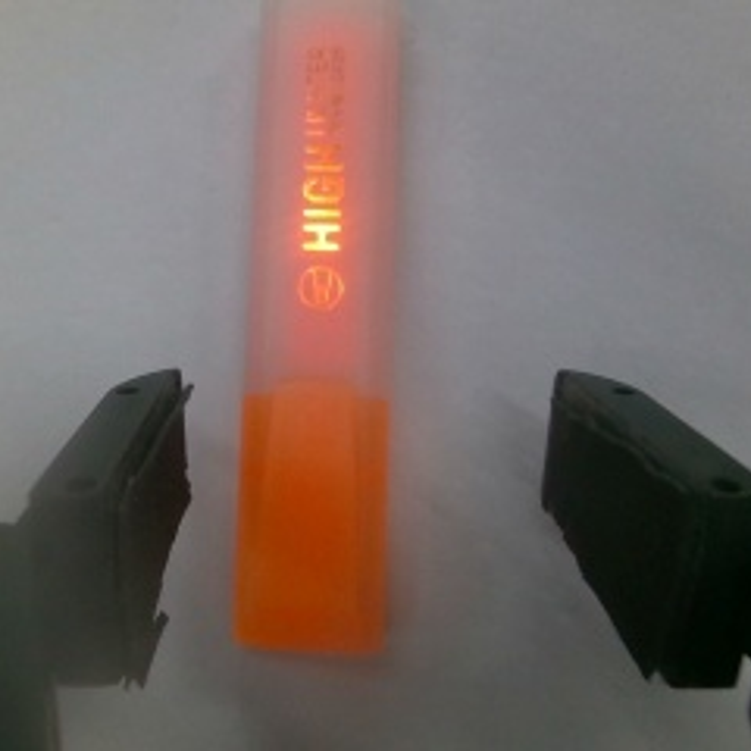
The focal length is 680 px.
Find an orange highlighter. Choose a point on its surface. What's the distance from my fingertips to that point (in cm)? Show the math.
Where the fingertips would meet: pixel (359, 413), depth ~ 11.2 cm
Orange highlighter: pixel (317, 314), depth ~ 11.0 cm
Forward = object depth - fingertip depth = 11.0 - 11.2 = -0.2 cm
Right of the fingertips ~ -0.7 cm
Down from the fingertips ~ -1.6 cm
Straight-line distance = sqrt(forward**2 + right**2 + down**2) = sqrt((-0.2)**2 + (-0.7)**2 + (-1.6)**2) = 1.8 cm
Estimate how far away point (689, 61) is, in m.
0.125
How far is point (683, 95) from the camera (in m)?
0.124
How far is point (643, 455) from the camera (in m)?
0.073
